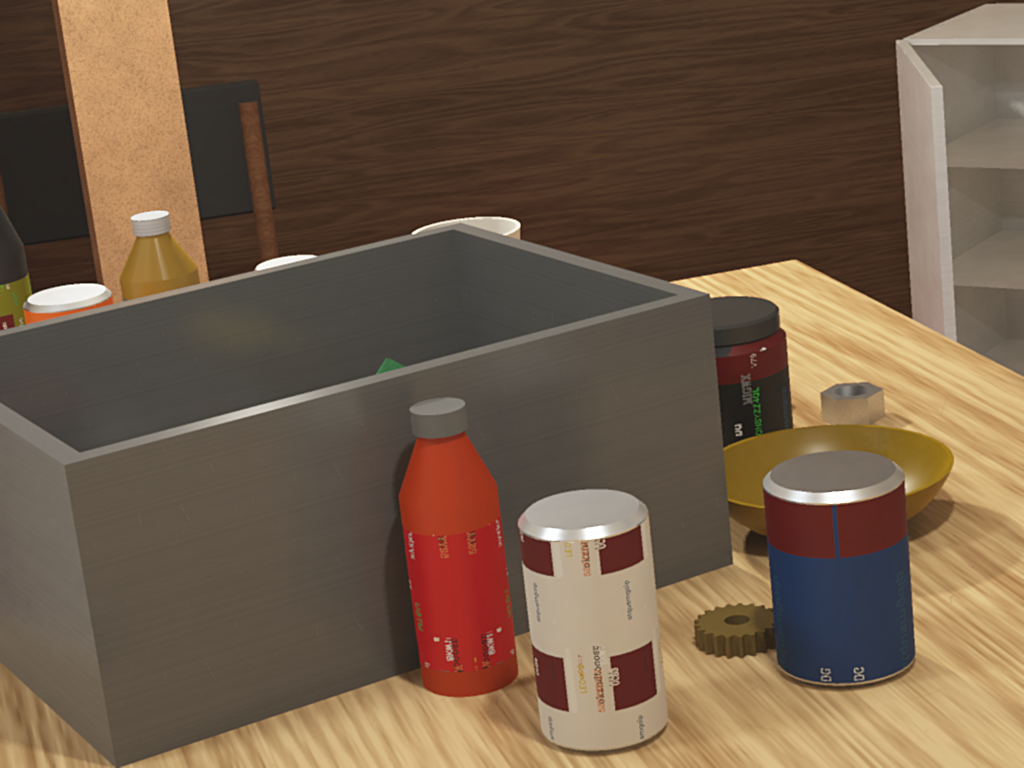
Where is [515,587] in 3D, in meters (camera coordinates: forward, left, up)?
(1.348, -0.002, -0.117)

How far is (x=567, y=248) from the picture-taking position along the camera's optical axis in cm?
472.0

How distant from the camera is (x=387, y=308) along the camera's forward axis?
1.598m

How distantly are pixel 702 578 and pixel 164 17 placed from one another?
1499 mm

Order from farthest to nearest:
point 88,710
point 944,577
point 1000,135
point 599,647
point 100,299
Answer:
point 1000,135 > point 100,299 > point 944,577 > point 88,710 > point 599,647

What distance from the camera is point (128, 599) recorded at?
4.022ft

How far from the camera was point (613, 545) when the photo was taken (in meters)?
1.162

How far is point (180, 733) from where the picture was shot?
125.7cm

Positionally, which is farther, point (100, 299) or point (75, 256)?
point (75, 256)

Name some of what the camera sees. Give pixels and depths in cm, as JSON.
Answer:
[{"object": "gear", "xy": [735, 630], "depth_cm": 129.6}, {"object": "nut", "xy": [852, 403], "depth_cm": 164.4}]

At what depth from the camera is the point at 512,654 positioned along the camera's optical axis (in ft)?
4.240

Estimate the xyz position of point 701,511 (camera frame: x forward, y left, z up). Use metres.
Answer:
(1.405, -0.113, -0.076)

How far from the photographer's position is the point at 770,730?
1.201 m

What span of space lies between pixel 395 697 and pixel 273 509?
0.127 metres

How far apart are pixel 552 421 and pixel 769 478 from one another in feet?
0.501

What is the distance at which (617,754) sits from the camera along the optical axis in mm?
1194

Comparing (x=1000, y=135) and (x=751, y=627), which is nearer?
(x=751, y=627)

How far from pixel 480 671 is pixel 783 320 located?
72.3 centimetres
